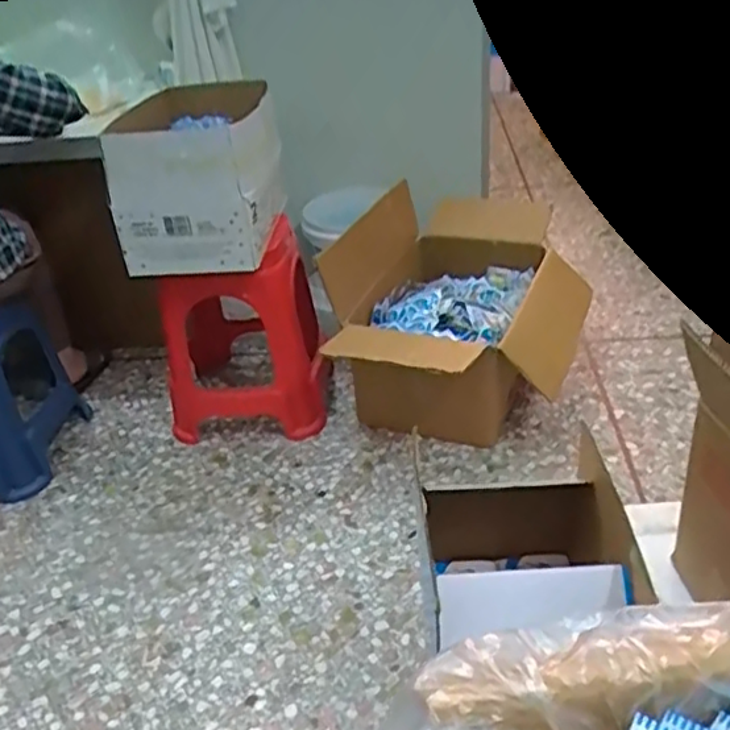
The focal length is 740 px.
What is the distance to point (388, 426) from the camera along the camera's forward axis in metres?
1.766

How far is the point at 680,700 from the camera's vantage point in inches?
16.29

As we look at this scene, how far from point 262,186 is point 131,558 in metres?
0.806

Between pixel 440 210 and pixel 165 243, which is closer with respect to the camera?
pixel 165 243

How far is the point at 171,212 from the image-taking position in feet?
4.728

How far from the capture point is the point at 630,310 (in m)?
2.194

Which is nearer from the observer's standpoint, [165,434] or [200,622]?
[200,622]

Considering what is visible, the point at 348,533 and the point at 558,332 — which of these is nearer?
the point at 348,533

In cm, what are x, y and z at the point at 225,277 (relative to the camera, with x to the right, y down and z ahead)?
(-28.9, -18.2, 153.5)

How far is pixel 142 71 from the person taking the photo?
199.7cm

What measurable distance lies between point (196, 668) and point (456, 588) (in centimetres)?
67.0

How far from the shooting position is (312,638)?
130.2 centimetres

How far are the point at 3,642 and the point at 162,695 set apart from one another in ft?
1.150

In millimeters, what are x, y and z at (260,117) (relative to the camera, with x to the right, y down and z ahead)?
(-208, -491, 1466)

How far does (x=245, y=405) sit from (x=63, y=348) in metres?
0.533

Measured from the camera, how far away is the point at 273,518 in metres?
1.553

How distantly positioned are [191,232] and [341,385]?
2.143 feet

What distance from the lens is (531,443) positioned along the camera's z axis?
168.5cm

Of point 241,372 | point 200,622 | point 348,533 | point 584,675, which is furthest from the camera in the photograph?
point 241,372

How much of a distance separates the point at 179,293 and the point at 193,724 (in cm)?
83.9

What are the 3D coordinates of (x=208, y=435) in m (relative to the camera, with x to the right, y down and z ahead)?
(-0.380, 0.171, 1.795)

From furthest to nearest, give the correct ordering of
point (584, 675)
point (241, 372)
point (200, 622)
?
point (241, 372) → point (200, 622) → point (584, 675)

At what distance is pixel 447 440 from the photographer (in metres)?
1.740
